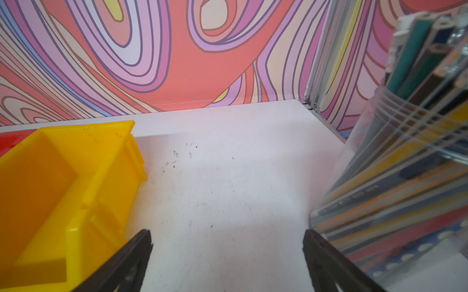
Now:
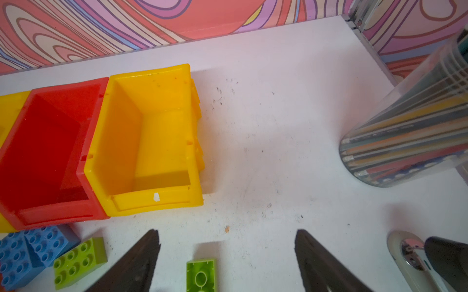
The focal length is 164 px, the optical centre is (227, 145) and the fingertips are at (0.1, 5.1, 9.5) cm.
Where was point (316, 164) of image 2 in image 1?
[282, 246]
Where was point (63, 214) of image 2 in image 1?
out of view
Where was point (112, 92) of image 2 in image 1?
[30, 143]
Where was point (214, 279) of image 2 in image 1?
out of view
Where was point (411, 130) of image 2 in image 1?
[378, 193]
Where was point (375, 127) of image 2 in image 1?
[340, 192]
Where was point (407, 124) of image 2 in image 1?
[371, 185]
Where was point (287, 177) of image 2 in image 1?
[240, 266]
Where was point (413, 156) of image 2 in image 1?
[396, 232]
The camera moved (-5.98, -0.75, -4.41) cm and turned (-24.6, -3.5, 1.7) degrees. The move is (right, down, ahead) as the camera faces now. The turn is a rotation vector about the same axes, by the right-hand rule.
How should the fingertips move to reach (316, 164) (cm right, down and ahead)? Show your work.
In image 1: (282, 246)
Lens distortion: small
With the camera's turn undone = (282, 246) rotated by (24.6, 3.5, -1.7) degrees = (286, 165)
Parallax in x = 286 - 316 = -30 px
Pixels from centre = 286 - 227 = 59 px
Depth = (focal length * move right - pixels from centre * move ahead) / parallax = (164 * (-5.98) - 59 * (-4.41)) / (-30) = (-980.72 - (-260.19)) / (-30) = -720.53 / (-30) = 24.0 cm
Right of the camera ≈ 13.2 cm
Down from the camera ≈ 2.5 cm
From the fingertips = (right, down, depth) - fingertips = (13.2, 2.5, 24.0) - (0.1, 5.1, 9.5) = (13.1, -2.6, 14.5) cm
Between the fingers? no
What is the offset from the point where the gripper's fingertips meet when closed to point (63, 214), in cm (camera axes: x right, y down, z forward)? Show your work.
In image 1: out of view, so can't triangulate
Estimated depth ≈ 20.7 cm
Right of the camera ≈ -20.7 cm
Down from the camera ≈ 8.2 cm
From the fingertips = (right, down, depth) - fingertips = (-20.7, 8.2, 20.7) - (0.1, 5.1, 9.5) = (-20.8, 3.1, 11.2) cm
Between the fingers? no
